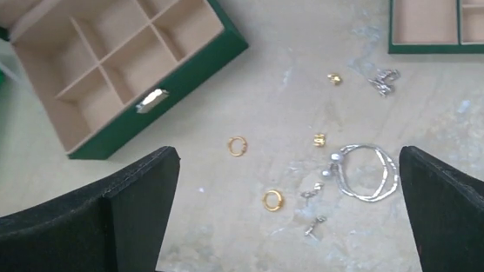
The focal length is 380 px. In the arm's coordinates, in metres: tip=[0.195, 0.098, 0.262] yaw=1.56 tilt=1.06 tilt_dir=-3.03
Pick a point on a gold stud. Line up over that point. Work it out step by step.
Gold stud: at (319, 142)
Where the gripper would land: (344, 167)
Gap right in the picture: about -0.026 m
Gap up in the picture: about 0.027 m
Picture right, in the arm's axes = (cos(yaw), sin(yaw)) = (cos(1.56), sin(1.56)) = (0.011, 1.000)
Picture up, in the arm's axes = (-sin(yaw), cos(yaw)) = (-1.000, 0.011)
Move = gap right * picture right + gap up * picture up = -0.026 * (0.011, 1.000) + 0.027 * (-1.000, 0.011) = (-0.027, -0.026) m
Goal = tip + move = (0.195, 0.098) + (-0.027, -0.026) = (0.168, 0.072) m
Length of the move = sqrt((-0.027)^2 + (-0.026)^2) = 0.037 m
Lined up before moving (within 0.02 m)? 0.037 >= 0.02, so no
